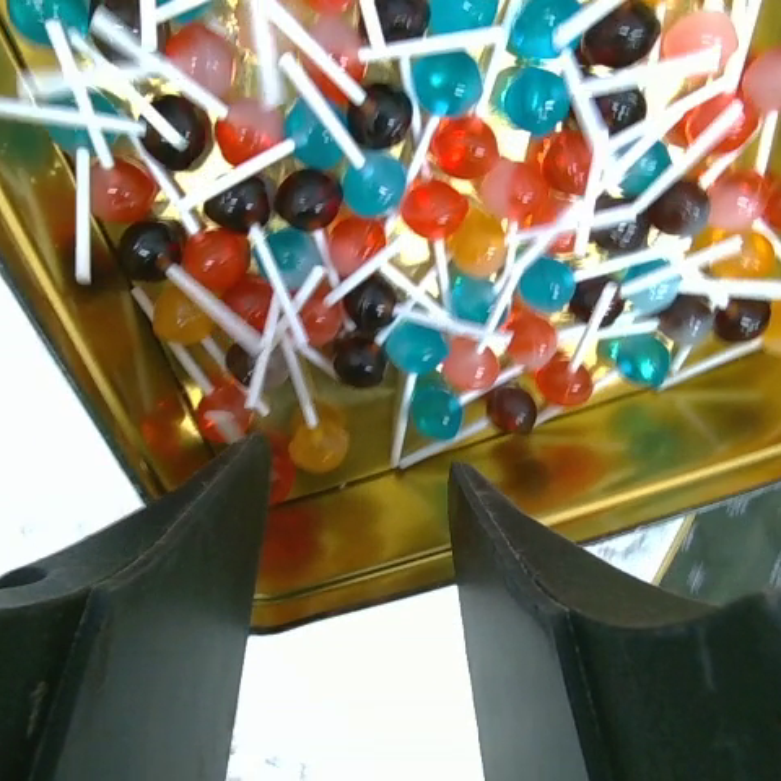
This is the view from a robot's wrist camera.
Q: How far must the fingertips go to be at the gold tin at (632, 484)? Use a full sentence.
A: From the fingertips, the distance to the gold tin at (632, 484) comes to 7.1 centimetres.
